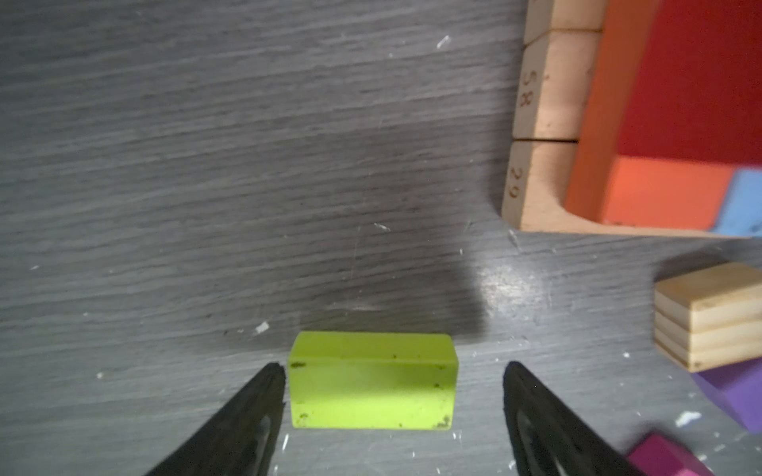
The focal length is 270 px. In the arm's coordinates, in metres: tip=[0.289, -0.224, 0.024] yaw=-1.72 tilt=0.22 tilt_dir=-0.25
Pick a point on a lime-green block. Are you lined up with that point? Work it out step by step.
Lime-green block: pixel (373, 381)
Spot straight below the gripper: (386, 380)
Offset right in the picture ~ -0.004 m
Offset up in the picture ~ 0.000 m
Picture right, in the arm's axes = (cos(yaw), sin(yaw)) = (cos(-1.72), sin(-1.72)) = (-0.149, -0.989)
Picture up, in the arm's axes = (-sin(yaw), cos(yaw)) = (0.989, -0.149)
Move = offset right * picture right + offset up * picture up = -0.004 * (-0.149, -0.989) + 0.000 * (0.989, -0.149) = (0.001, 0.004) m
Target = tip + move = (0.289, -0.224) + (0.001, 0.004) = (0.290, -0.220) m
Length of the move = sqrt(0.001**2 + 0.004**2) = 0.004 m
Lined up (within 0.02 m)? 0.004 < 0.02, so yes
